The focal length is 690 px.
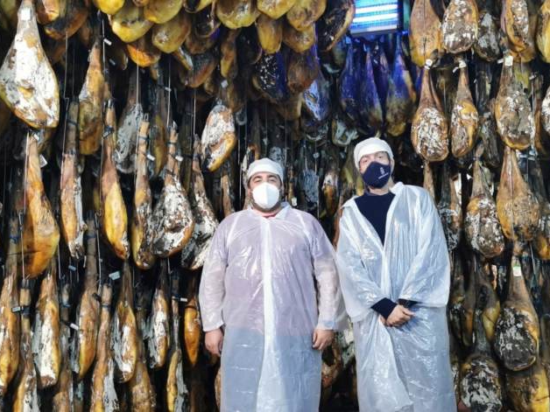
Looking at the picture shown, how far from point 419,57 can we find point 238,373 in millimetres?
2347

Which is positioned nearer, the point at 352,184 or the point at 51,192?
the point at 51,192

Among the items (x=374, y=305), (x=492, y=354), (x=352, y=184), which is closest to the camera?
(x=374, y=305)

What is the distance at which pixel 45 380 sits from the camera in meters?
3.48

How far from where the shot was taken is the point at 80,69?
417 centimetres

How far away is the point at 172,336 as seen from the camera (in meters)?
4.20

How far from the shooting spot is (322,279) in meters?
3.83

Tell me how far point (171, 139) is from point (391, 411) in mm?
2052

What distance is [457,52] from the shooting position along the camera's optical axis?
14.0ft

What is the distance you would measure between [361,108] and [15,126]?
2.27 m

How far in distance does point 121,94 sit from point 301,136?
1.32 meters

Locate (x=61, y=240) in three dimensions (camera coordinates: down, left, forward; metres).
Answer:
(0.19, 1.12, 3.78)

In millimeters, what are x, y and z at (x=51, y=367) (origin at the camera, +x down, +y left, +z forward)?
(789, 1084, 3482)

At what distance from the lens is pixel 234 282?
12.4 ft

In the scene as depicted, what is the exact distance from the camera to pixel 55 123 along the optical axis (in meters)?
3.43

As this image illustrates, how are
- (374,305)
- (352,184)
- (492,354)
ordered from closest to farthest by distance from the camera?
(374,305), (492,354), (352,184)

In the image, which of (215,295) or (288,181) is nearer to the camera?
(215,295)

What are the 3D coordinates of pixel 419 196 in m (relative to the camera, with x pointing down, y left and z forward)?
(-0.05, -0.78, 3.69)

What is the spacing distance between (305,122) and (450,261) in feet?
4.66

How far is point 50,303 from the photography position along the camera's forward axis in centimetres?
354

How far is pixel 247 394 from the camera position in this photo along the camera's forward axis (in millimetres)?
3631

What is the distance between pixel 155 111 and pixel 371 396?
2.13m

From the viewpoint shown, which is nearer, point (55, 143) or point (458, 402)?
point (55, 143)
